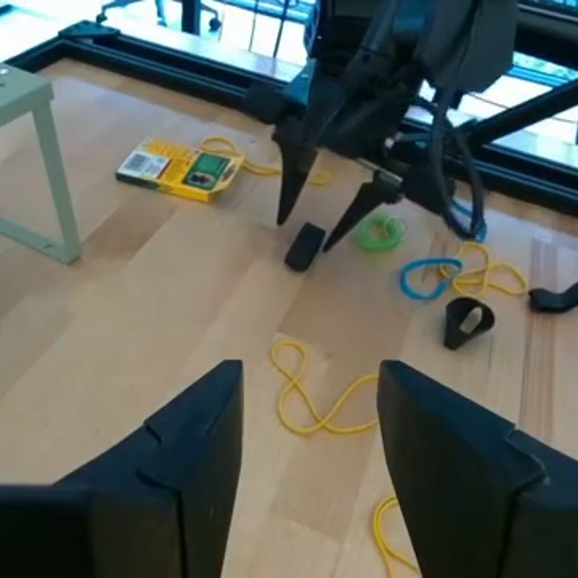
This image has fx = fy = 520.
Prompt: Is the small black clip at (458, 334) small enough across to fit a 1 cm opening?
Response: No

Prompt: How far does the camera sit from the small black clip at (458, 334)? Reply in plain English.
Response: The camera is 40.9 cm from the small black clip at (458, 334).

